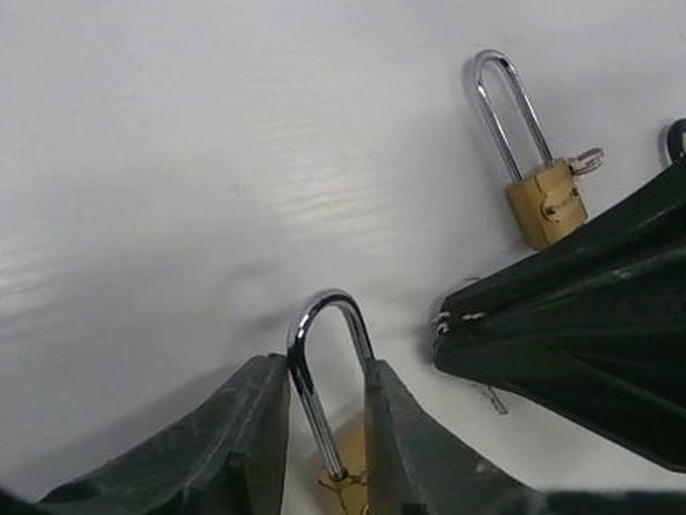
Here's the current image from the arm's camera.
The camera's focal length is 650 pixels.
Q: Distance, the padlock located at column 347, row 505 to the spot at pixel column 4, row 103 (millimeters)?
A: Straight line: 130 mm.
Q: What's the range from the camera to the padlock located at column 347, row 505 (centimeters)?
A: Somewhere near 17.1 cm.
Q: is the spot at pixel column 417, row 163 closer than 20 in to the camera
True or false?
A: true
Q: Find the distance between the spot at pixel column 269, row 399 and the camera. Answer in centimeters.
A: Looks like 12.1 cm.
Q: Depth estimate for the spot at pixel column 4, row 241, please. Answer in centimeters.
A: It's about 14.4 cm away.
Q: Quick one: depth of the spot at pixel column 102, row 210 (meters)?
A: I'd say 0.157 m.
